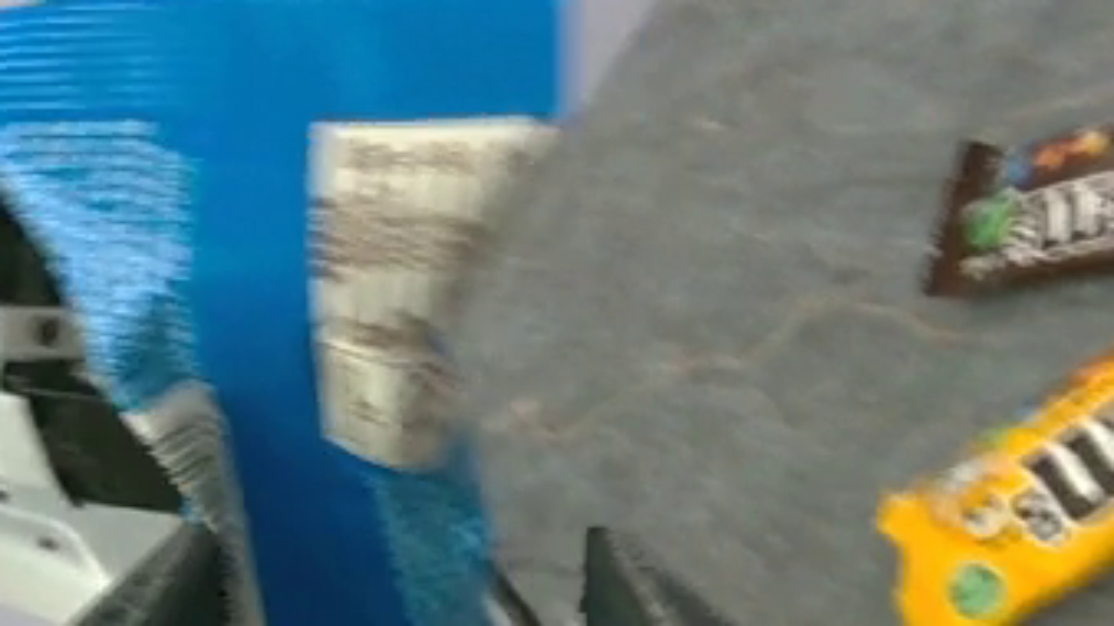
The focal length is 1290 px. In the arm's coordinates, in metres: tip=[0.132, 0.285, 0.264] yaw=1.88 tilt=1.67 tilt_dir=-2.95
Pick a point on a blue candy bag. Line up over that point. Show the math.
Blue candy bag: pixel (255, 176)
Spot straight below the gripper: (406, 558)
Error right in the picture: about 0.023 m (measured parallel to the ground, though from here the point appears left of the landing spot)
Error up in the picture: about 0.012 m
Picture right, in the arm's axes = (cos(yaw), sin(yaw)) = (cos(1.88), sin(1.88)) = (-0.304, 0.953)
Picture up, in the arm's axes = (-sin(yaw), cos(yaw)) = (-0.953, -0.304)
Move = error right * picture right + error up * picture up = 0.023 * (-0.304, 0.953) + 0.012 * (-0.953, -0.304) = (-0.018, 0.018) m
Target = tip + move = (0.132, 0.285) + (-0.018, 0.018) = (0.114, 0.303) m
Distance to move = sqrt((-0.018)^2 + 0.018^2) = 0.025 m
Lined up to begin with (within 0.02 m)? 0.025 >= 0.02, so no
